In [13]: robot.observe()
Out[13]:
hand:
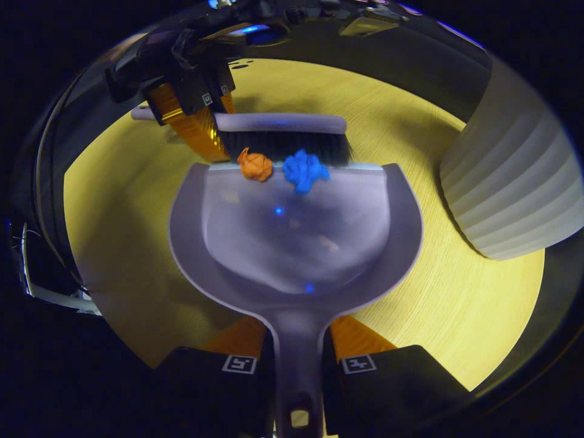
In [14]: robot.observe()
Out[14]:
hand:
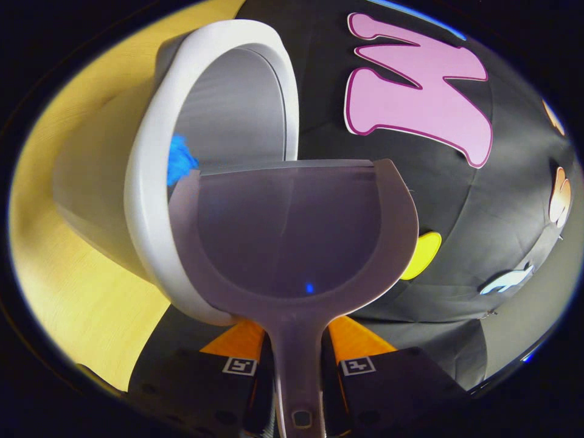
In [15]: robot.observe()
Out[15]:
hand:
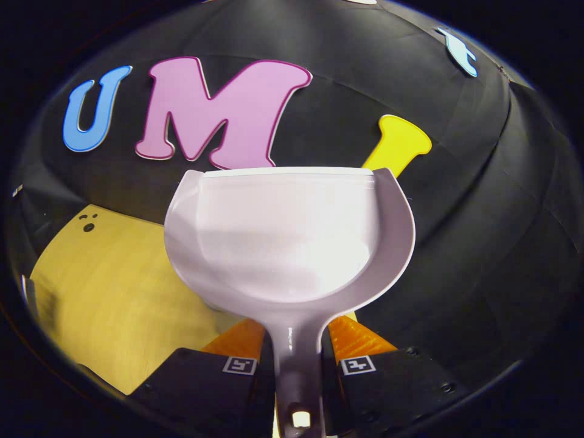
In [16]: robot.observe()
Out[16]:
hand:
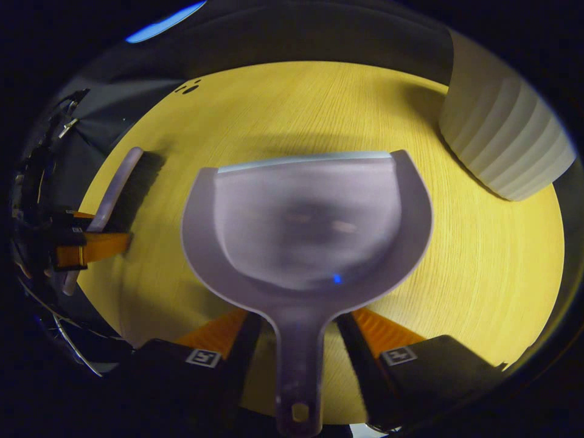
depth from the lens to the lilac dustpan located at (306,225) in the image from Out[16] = 18 centimeters.
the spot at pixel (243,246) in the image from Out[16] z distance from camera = 18 centimeters.
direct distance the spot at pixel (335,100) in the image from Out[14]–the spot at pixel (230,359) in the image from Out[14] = 43 centimeters.
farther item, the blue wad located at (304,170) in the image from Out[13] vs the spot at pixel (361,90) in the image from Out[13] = The spot at pixel (361,90) in the image from Out[13].
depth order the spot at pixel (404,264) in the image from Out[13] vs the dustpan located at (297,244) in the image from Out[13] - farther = The dustpan located at (297,244) in the image from Out[13].
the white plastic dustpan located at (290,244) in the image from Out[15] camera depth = 17 centimeters.
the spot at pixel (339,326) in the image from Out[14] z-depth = 10 centimeters.
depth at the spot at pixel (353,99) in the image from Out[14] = 29 centimeters.
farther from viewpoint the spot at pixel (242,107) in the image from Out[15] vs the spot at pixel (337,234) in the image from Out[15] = The spot at pixel (242,107) in the image from Out[15].
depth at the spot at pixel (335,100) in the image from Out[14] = 31 centimeters.
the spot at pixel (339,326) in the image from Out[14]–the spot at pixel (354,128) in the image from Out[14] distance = 37 centimeters.
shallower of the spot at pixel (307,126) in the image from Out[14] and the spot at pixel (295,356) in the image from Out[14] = The spot at pixel (295,356) in the image from Out[14].
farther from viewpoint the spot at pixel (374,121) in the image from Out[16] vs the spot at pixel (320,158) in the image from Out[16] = The spot at pixel (374,121) in the image from Out[16].
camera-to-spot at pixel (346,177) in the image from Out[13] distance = 18 centimeters.
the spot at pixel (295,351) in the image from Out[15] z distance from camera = 8 centimeters.
